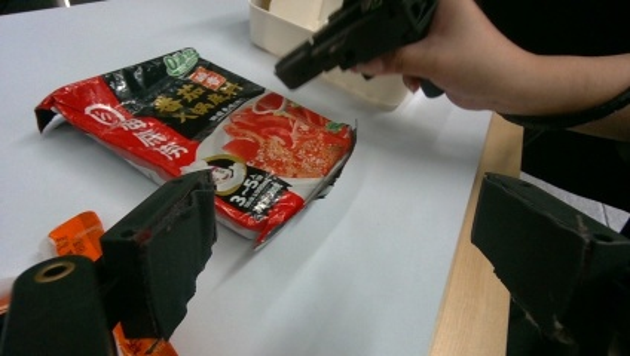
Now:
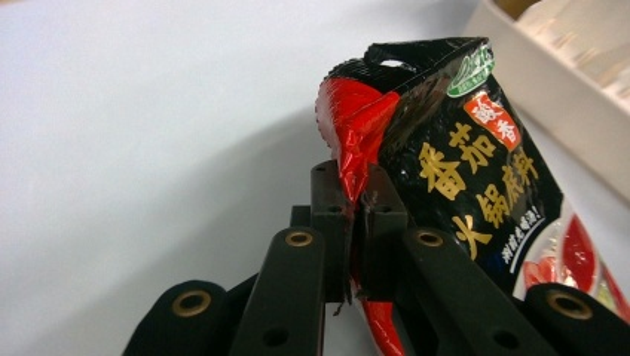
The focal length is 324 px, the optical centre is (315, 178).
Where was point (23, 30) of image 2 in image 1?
out of view
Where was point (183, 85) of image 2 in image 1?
[35, 68]
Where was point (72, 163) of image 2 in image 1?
out of view
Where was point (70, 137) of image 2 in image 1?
out of view
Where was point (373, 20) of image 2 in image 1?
[190, 32]
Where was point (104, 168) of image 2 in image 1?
out of view
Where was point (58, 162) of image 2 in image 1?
out of view
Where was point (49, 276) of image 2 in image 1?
out of view
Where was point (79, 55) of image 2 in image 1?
out of view
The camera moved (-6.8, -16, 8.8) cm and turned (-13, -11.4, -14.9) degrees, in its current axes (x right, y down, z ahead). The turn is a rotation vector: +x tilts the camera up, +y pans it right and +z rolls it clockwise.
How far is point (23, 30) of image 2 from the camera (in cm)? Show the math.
Match in image 1: out of view, so can't triangulate
Depth ≈ 19.8 cm
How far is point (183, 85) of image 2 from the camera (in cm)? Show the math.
Match in image 1: (35, 68)
Lens distortion: small
Corrected for the turn = (35, 68) rotated by (13, 11.4, 14.9) degrees = (150, -63)
Parallax in y = -63 − 85 = -148 px
Pixels from centre = -63 − 178 = -241 px
Depth = (focal length × move down − pixels from centre × move ahead) / parallax = (324 × (-16) − (-241) × 8.8) / (-148) = (-5184 − (-2120.8)) / (-148) = -3063.2 / (-148) = 20.7 cm
